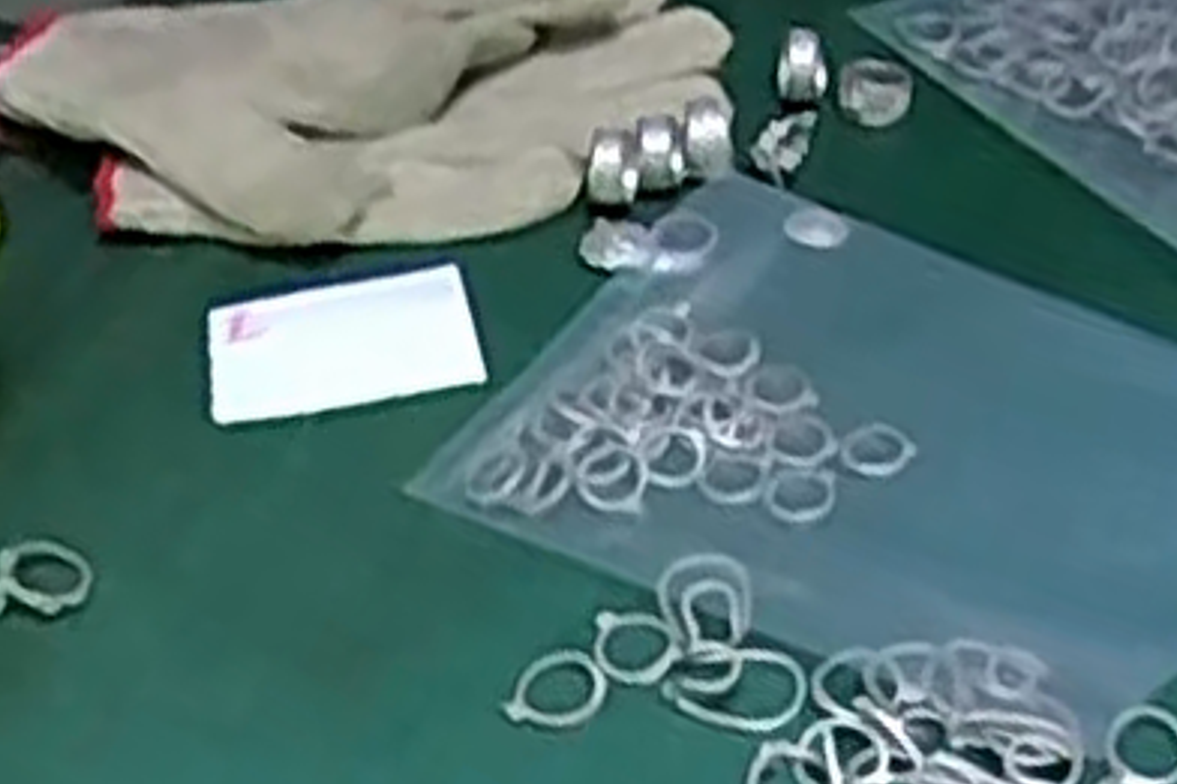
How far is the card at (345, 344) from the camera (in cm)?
57.5
